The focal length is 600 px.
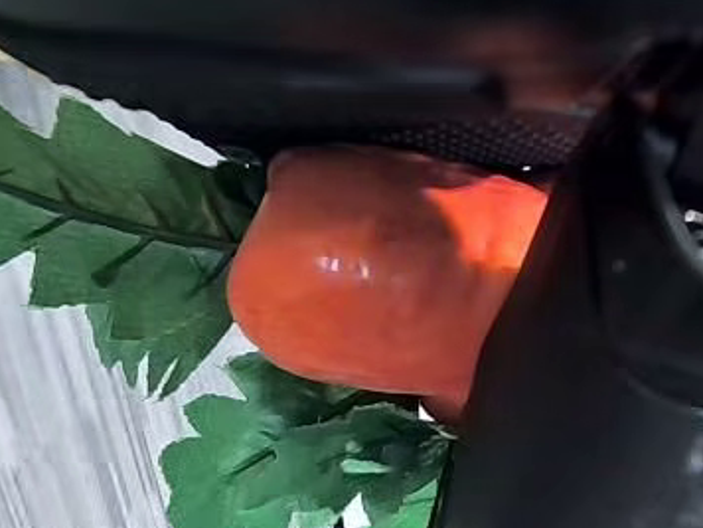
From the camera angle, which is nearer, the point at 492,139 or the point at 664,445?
the point at 664,445

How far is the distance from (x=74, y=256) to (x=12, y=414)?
1022 millimetres

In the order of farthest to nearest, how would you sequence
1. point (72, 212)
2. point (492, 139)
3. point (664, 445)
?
point (72, 212), point (492, 139), point (664, 445)

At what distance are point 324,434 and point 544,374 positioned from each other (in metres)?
0.057

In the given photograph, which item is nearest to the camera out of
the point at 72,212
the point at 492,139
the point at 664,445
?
the point at 664,445

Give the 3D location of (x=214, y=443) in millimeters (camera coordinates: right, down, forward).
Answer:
(-27, 36, 120)

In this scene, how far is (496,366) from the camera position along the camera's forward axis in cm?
6.9

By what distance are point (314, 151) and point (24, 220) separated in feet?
0.176

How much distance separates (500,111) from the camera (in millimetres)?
68

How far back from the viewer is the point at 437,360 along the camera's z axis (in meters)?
0.081

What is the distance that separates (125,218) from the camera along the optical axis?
111mm

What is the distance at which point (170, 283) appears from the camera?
4.40 inches

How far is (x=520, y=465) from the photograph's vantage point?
6.7 centimetres

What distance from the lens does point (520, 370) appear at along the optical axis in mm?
66

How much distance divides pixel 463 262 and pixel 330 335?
0.82 inches

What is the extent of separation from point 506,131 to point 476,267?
0.060ft

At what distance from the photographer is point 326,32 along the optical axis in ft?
0.194

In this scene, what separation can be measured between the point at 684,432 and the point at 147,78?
0.216 ft

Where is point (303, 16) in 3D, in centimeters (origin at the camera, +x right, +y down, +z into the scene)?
(-0.4, -2.2, 5.8)

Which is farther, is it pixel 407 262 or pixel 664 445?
pixel 407 262

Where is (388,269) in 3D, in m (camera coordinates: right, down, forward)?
(0.005, 0.001, 0.081)

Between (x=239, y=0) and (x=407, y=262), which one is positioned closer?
(x=239, y=0)

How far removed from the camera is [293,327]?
0.084 m
